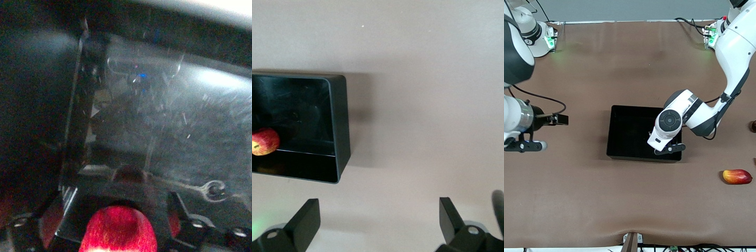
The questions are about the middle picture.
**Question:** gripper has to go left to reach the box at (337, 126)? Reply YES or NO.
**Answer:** YES.

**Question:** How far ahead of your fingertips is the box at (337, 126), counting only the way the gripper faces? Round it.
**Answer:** About 0.26 meters, forward only.

